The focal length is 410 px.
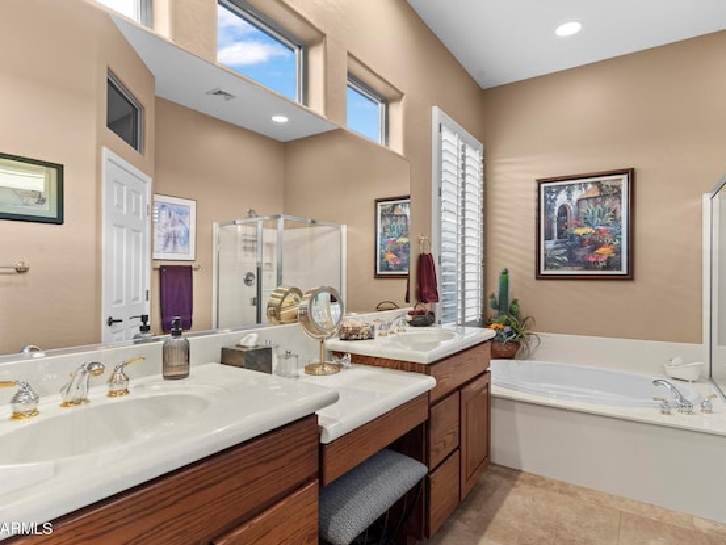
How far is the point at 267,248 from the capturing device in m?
1.62

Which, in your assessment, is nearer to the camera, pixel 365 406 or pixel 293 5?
pixel 365 406

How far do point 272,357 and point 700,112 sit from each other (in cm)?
336

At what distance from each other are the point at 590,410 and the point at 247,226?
206 cm

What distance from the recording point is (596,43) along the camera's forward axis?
2929 mm

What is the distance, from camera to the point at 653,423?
6.73 ft

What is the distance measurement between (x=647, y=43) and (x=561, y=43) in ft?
2.08

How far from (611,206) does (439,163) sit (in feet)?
4.70

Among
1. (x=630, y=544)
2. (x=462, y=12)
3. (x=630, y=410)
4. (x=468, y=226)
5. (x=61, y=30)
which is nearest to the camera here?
(x=61, y=30)

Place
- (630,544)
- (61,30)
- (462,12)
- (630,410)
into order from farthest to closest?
1. (462,12)
2. (630,410)
3. (630,544)
4. (61,30)

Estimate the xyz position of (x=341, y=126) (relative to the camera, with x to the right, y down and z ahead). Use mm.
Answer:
(-103, -734, 2053)

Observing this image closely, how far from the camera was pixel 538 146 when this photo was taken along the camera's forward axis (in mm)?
3422

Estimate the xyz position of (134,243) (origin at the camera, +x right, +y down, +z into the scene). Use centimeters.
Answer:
(-66, -8, 120)

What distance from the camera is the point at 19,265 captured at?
3.16ft

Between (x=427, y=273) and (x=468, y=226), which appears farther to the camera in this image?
(x=468, y=226)

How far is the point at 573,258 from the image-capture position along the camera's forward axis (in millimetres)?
3247

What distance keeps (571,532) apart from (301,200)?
77.0 inches

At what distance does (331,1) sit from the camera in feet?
6.60

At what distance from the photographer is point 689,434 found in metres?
1.96

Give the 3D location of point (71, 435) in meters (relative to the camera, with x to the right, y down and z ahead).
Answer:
(-0.62, 0.35, 0.90)

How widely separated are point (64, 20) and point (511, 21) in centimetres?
263

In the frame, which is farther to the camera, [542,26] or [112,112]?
[542,26]

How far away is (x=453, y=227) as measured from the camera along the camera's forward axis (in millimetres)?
3055
